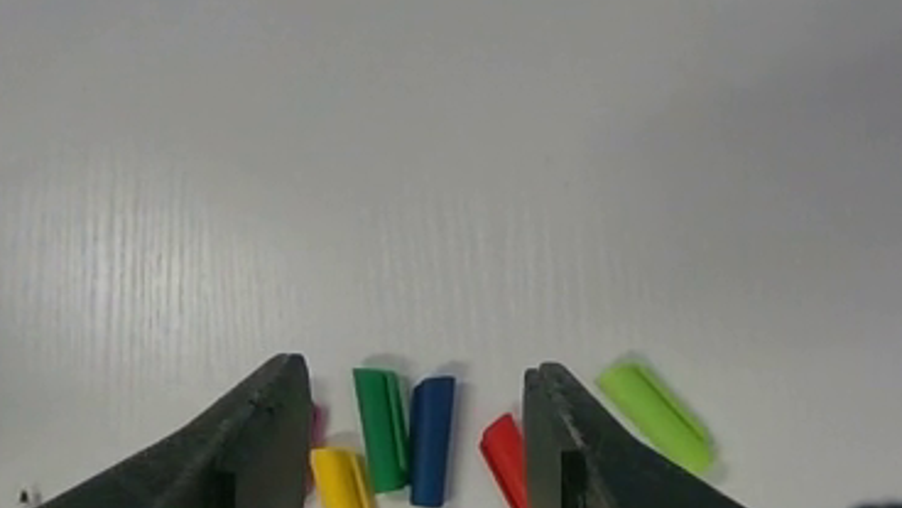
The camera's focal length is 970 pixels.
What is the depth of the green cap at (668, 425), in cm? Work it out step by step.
Physical size ≈ 4.1 cm
Endpoints: (613, 366), (709, 468)
Size in the image = √((709 - 613)² + (468 - 366)²) = 140 px
Depth = focal length · physical size / size in the image = 970 · 4.1 / 140 = 28.4 cm
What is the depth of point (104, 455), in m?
0.339
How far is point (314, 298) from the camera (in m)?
0.333
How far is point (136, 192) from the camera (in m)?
0.358
